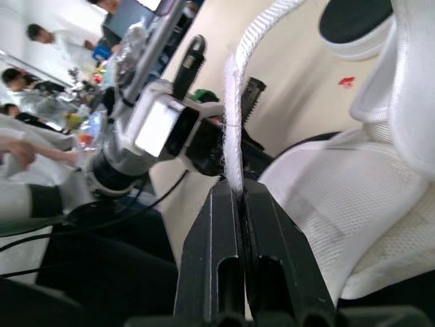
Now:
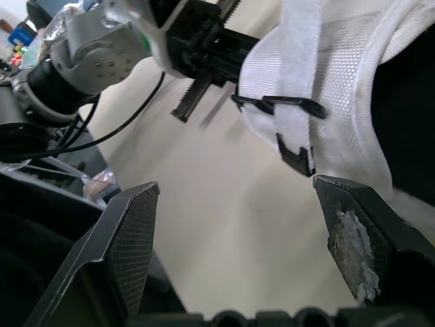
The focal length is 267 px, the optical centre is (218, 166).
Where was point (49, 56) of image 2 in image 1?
[105, 154]
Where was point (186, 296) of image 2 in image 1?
out of view
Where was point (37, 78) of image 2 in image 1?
[98, 170]
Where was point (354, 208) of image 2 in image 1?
on the gripper
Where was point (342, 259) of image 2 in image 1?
on the gripper
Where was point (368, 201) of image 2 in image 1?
on the gripper
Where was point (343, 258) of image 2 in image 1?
on the gripper
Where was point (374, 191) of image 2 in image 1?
on the gripper
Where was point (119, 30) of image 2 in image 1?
hidden
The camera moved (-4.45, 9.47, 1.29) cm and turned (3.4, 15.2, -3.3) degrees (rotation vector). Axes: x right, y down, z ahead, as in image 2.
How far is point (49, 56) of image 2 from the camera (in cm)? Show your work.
Match in image 1: (105, 154)
Lens distortion: small
Without the rotation = (105, 154) rotated by (-3.4, -15.2, 3.3) degrees = (9, 159)
Shift in y = 159 - 56 = 103 px
Pixels from centre = 159 - 166 = -7 px
Depth = (focal length · move down - pixels from centre · move ahead) / shift = (267 · 9.47 - (-7) · 1.29) / 103 = (2528.49 - (-9.03)) / 103 = 2537.52 / 103 = 24.6 cm
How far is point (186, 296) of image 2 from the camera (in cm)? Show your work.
Match in image 1: out of view, so can't triangulate
Estimated depth ≈ 17.4 cm
